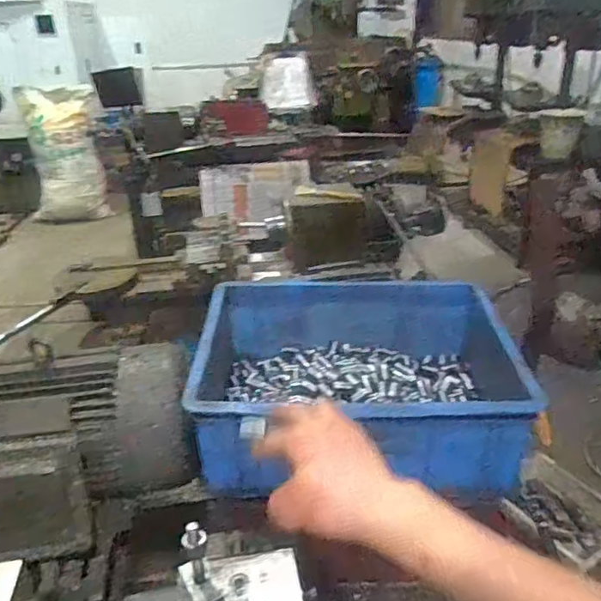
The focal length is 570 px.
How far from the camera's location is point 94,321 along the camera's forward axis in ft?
4.51

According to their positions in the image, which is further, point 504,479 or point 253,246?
point 253,246

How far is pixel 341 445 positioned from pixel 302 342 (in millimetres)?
502

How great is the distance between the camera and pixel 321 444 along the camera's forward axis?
417mm

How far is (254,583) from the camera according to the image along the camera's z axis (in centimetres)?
55.1

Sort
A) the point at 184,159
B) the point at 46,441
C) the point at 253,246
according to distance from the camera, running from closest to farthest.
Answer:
the point at 46,441 < the point at 253,246 < the point at 184,159

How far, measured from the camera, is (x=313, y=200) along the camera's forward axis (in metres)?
1.37

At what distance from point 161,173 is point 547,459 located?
2389mm

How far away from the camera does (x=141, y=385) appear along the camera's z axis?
712 millimetres

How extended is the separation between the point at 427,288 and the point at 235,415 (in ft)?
1.32

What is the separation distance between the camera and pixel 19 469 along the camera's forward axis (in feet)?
2.06

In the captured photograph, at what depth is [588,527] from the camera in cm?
85.0

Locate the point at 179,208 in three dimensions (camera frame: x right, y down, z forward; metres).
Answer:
(-0.617, -0.470, 2.886)

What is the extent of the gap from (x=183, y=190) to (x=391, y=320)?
2.18m

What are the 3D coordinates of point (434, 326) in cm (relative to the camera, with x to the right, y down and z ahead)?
(21.4, 4.1, 90.1)

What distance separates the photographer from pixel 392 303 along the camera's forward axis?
35.33 inches

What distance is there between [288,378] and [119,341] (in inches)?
27.67

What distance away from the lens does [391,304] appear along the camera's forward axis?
2.951 feet

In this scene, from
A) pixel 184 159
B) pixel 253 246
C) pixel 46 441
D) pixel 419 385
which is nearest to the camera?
pixel 46 441

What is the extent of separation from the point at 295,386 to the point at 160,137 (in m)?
2.29

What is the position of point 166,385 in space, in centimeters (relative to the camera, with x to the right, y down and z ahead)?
(-16.7, 10.5, 71.2)

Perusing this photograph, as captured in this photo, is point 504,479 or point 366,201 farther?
point 366,201

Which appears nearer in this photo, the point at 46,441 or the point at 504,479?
the point at 46,441
